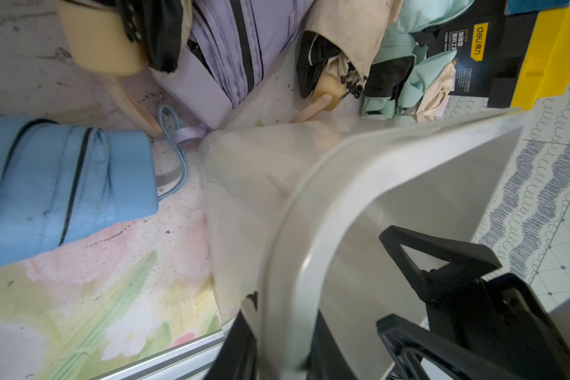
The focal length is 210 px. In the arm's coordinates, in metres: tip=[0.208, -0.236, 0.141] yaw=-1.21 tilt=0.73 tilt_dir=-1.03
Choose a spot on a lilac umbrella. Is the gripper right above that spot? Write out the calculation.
Lilac umbrella: pixel (229, 49)
Going straight down, the gripper lands at: (183, 209)
Gap right in the picture ~ 0.032 m
Gap up in the picture ~ 0.110 m
Picture right, in the arm's axes = (cos(yaw), sin(yaw)) = (cos(-1.21), sin(-1.21)) = (0.353, -0.936)
Picture up, in the arm's axes = (-sin(yaw), cos(yaw)) = (0.936, 0.353)
Move = gap right * picture right + gap up * picture up = 0.032 * (0.353, -0.936) + 0.110 * (0.936, 0.353) = (0.114, 0.009) m
New position = tip + move = (0.208, -0.236) + (0.114, 0.009) = (0.322, -0.227) m
Length of the move = sqrt(0.114**2 + 0.009**2) = 0.114 m
Lined up (within 0.02 m)? 0.114 >= 0.02, so no
